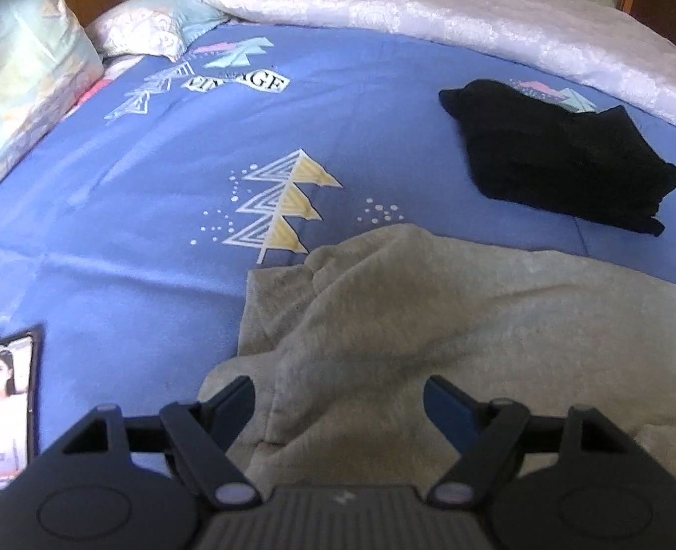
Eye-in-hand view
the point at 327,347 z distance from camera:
0.194 meters
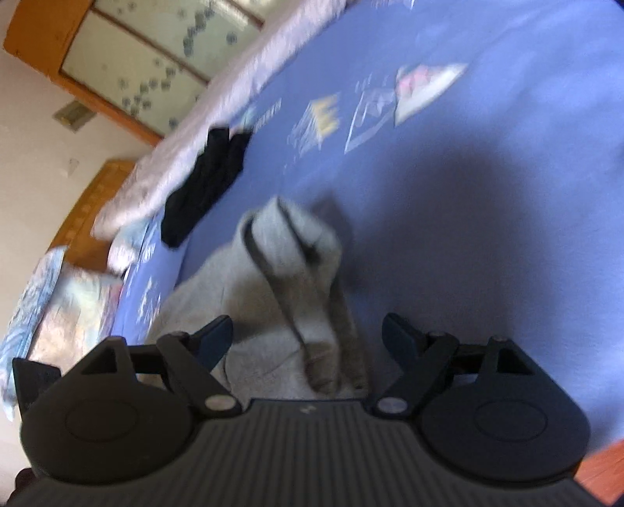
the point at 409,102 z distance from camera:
0.237 meters
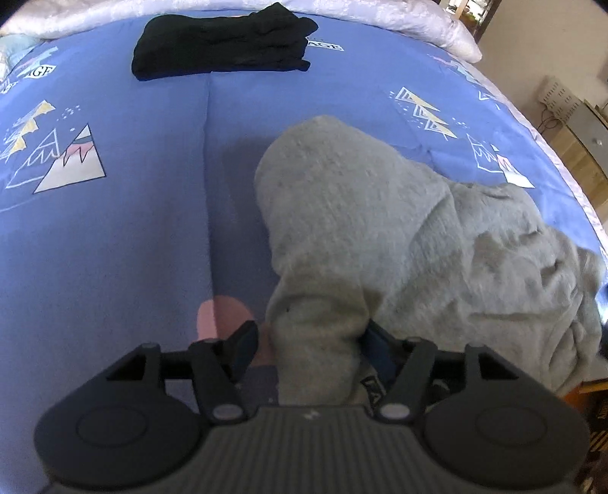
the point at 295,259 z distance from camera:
0.134 meters
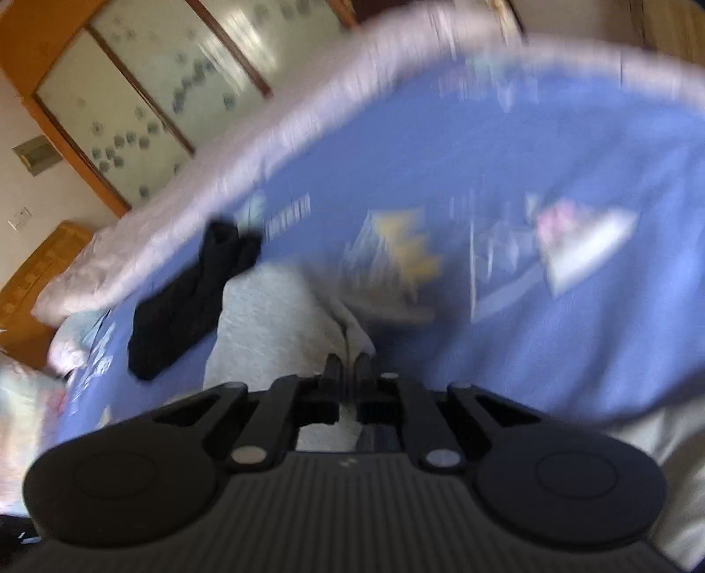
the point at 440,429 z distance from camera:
0.066 meters
